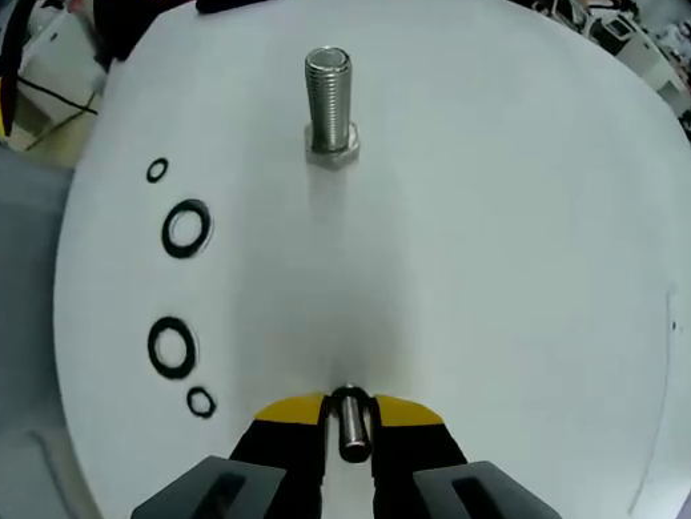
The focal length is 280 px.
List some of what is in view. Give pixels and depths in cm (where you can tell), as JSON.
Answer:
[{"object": "large bolt", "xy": [328, 101], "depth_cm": 10.8}, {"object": "small bolt", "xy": [353, 426]}]

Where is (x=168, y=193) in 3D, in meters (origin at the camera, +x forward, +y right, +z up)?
(0.149, -0.111, 0.043)

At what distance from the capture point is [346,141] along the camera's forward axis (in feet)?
0.46

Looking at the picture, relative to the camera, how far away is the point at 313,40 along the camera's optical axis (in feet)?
0.60

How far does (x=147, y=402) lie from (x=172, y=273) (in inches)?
3.18

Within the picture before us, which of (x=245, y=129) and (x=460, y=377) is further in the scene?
(x=245, y=129)

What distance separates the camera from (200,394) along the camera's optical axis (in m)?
0.12

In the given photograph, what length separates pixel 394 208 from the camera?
0.485 feet

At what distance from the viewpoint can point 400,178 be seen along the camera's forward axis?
0.498ft

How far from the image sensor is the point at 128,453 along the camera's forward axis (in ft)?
0.36

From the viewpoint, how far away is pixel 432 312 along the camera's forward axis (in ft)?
0.45

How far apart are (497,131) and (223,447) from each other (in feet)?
0.86

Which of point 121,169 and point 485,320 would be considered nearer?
point 485,320

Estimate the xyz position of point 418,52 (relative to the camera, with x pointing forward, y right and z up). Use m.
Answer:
(0.181, 0.061, 0.171)

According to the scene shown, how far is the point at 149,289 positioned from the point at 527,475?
26.3cm

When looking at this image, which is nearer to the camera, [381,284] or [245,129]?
[381,284]

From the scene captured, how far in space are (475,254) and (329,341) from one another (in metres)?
0.09

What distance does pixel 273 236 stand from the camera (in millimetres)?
143
